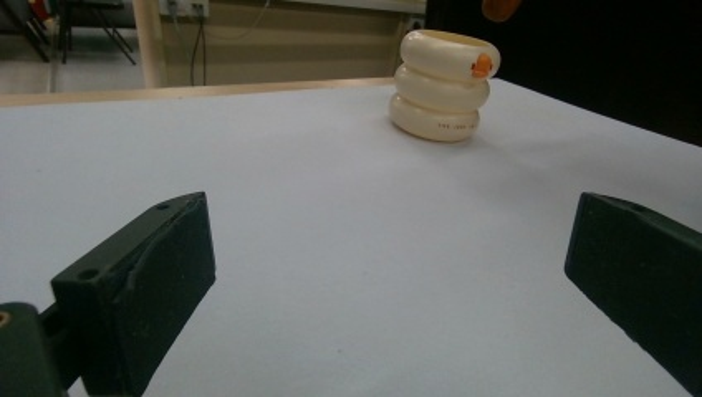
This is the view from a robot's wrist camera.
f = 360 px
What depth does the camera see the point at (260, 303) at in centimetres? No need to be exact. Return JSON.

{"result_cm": 18}

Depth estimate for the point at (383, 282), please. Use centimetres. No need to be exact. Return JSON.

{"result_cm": 20}

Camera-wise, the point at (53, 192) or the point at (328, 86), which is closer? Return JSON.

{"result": "point at (53, 192)"}

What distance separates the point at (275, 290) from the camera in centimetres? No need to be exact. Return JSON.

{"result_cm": 19}

